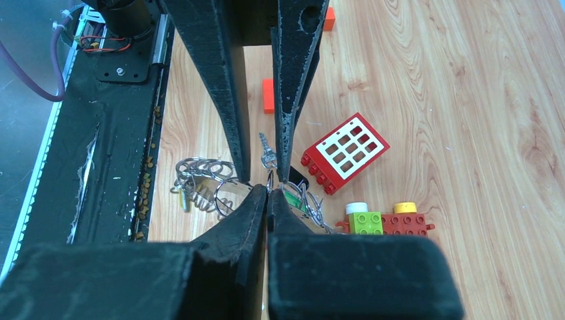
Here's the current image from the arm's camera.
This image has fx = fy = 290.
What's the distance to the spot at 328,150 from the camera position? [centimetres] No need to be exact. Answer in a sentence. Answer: The depth of the spot at 328,150 is 36 centimetres.
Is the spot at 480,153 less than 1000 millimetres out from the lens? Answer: yes
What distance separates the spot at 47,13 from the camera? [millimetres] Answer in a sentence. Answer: Along the camera's viewing axis, the spot at 47,13 is 433 millimetres out.
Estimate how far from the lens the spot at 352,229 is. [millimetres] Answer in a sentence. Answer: The spot at 352,229 has a depth from the camera of 328 millimetres.
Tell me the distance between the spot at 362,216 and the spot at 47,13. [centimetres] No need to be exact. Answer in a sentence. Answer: As the crow flies, the spot at 362,216 to the spot at 47,13 is 54 centimetres.
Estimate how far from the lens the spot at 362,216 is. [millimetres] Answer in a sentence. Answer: The depth of the spot at 362,216 is 324 millimetres.
